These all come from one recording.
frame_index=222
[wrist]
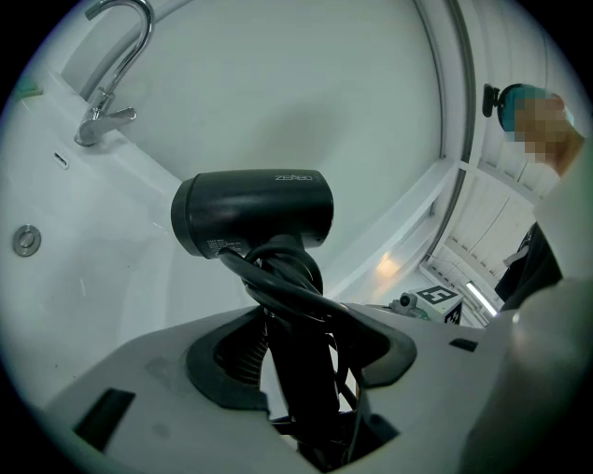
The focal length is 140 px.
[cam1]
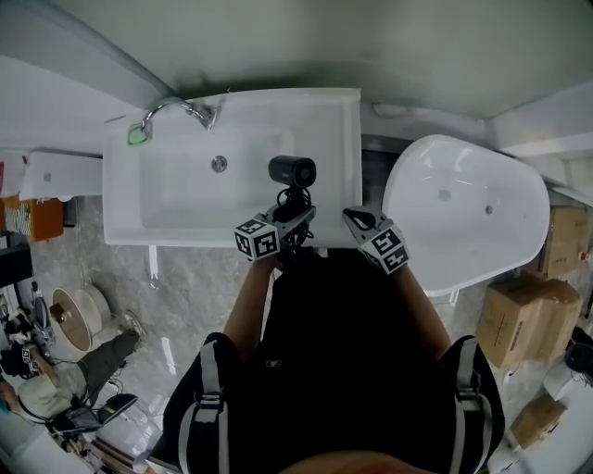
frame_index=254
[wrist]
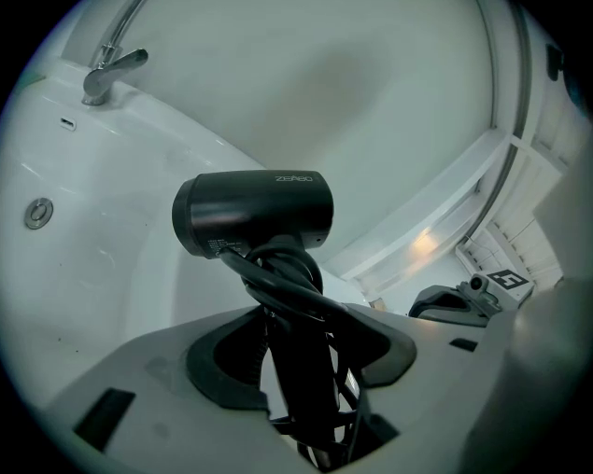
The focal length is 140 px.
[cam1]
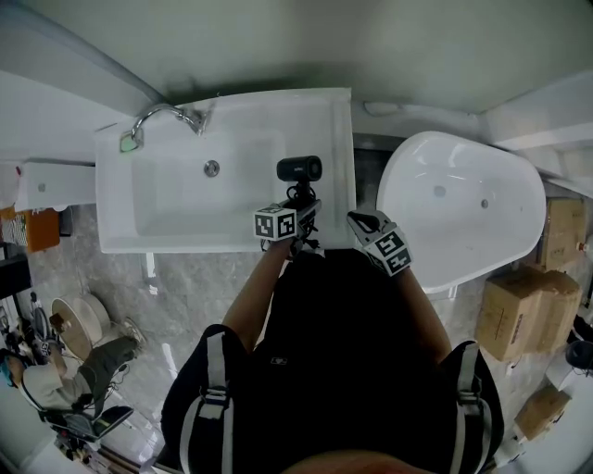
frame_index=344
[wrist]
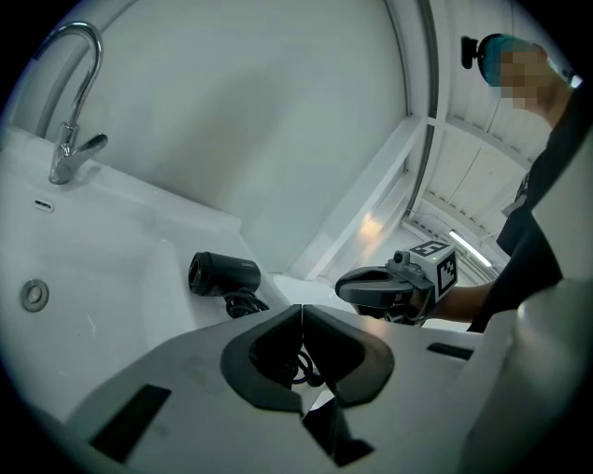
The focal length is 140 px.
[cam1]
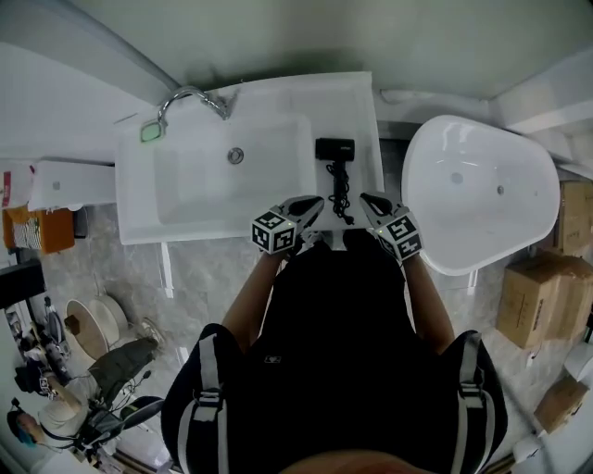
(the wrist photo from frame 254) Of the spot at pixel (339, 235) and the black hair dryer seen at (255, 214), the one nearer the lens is the black hair dryer seen at (255, 214).
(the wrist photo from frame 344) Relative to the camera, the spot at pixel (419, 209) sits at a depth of 254 cm.
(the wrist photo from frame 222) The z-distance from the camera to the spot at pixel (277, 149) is 45 cm.
